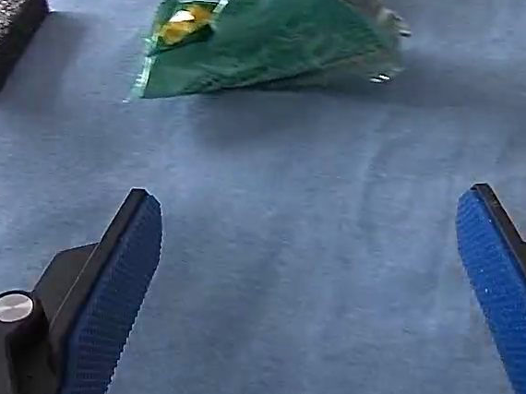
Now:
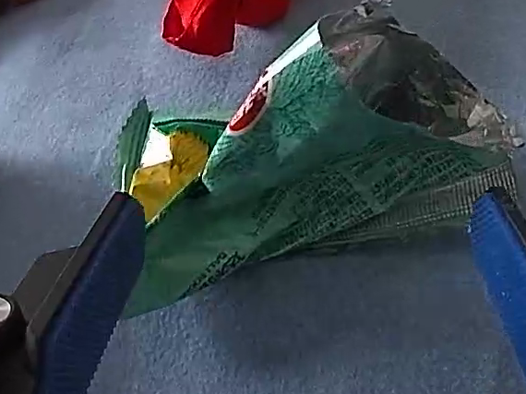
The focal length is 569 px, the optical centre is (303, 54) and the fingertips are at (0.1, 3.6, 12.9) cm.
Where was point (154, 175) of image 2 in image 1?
[177, 25]
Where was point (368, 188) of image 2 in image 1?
[312, 47]
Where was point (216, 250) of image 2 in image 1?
[208, 69]
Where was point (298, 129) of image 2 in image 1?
out of view
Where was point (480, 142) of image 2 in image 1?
[381, 29]
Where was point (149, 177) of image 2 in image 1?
[173, 26]
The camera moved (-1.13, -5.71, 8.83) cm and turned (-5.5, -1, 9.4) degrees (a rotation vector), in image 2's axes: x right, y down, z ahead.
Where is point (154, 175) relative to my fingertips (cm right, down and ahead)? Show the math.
Same point in image 1: (177, 25)
Lens distortion: small
Corrected for the turn = (177, 25) rotated by (5.5, 1, -9.4) degrees = (179, -9)
Shift in y = -9 − 175 = -184 px
Pixels from centre = -9 − 54 = -63 px
Depth = (focal length × move down − pixels from centre × move ahead) ÷ shift = (569 × (-5.71) − (-63) × 8.83) ÷ (-184) = (-3248.99 − (-556.29)) ÷ (-184) = -2692.7 ÷ (-184) = 14.6 cm
Right of the camera ≈ -4.0 cm
Down from the camera ≈ 3.2 cm
From the fingertips = (right, down, depth) − fingertips = (-4.0, 3.2, 14.6) − (0.1, 3.6, 12.9) = (-4.1, -0.4, 1.7) cm
Would the fingertips close on that exact spot? no
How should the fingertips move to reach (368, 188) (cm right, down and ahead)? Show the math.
Same point in image 1: (312, 47)
Lens distortion: small
Corrected for the turn = (312, 47) rotated by (5.5, 1, -9.4) degrees = (316, -10)
Shift in y = -10 − 188 = -198 px
Pixels from centre = -10 − 54 = -64 px
Depth = (focal length × move down − pixels from centre × move ahead) ÷ shift = (569 × (-5.71) − (-64) × 8.83) ÷ (-198) = (-3248.99 − (-565.12)) ÷ (-198) = -2683.87 ÷ (-198) = 13.6 cm
Right of the camera = (x − centre x) × depth ÷ focal length = (368 − 303) × 13.6 ÷ 569 = 1.6 cm
Down from the camera = (y − centre y) × depth ÷ focal length = (188 − 54) × 13.6 ÷ 569 = 3.2 cm
From the fingertips = (right, down, depth) − fingertips = (1.6, 3.2, 13.6) − (0.1, 3.6, 12.9) = (1.5, -0.4, 0.7) cm
Would the fingertips close on that exact spot? maybe
